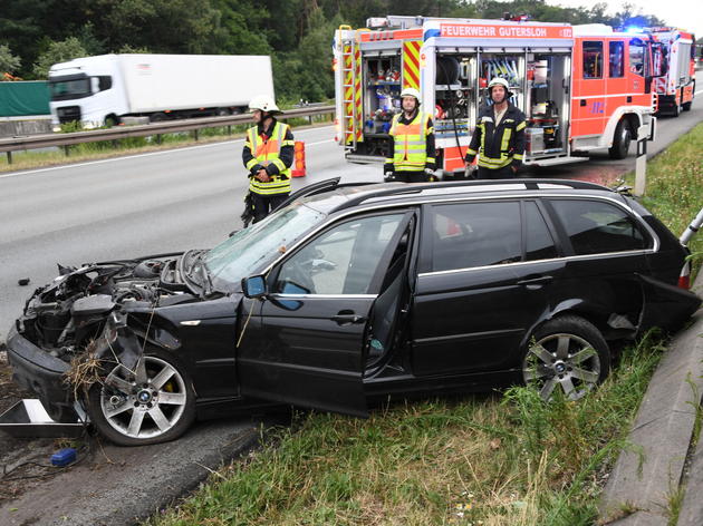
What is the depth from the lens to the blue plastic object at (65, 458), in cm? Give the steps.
Opposite edges: (51, 463), (77, 451)
True span parallel to the image plane ≈ 15.9 cm
Apparent span = √((77 − 51)² + (463 − 451)²) = 29 px
Focal length ≈ 730 px
Distance = focal length × true span ÷ apparent span = 730 × 15.9 ÷ 29 = 400.2 cm
